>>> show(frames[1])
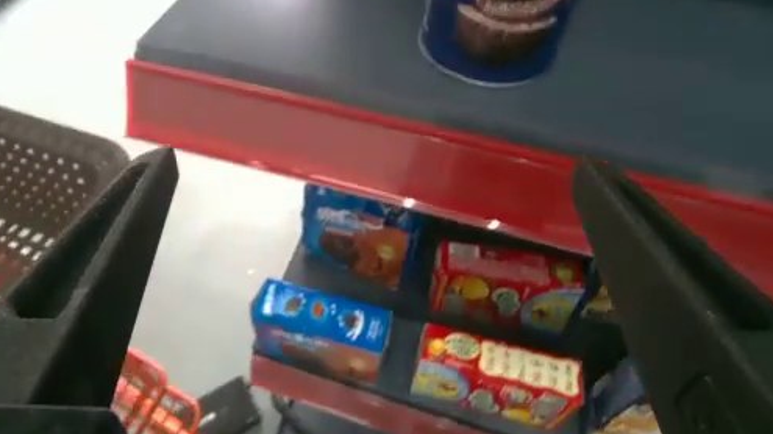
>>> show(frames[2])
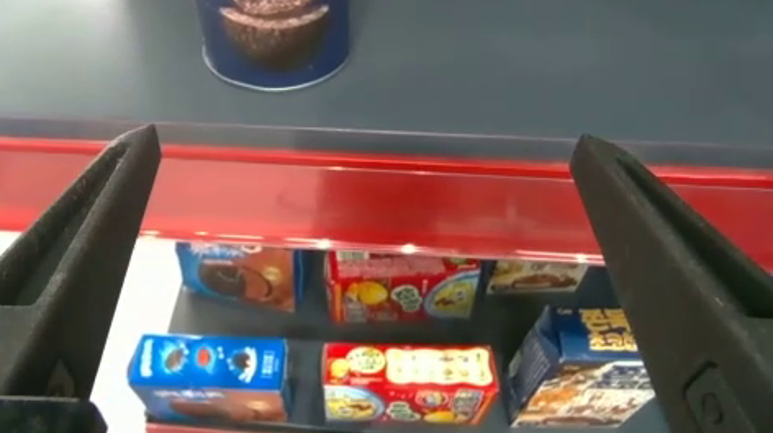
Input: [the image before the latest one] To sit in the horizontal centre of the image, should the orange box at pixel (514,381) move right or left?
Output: left
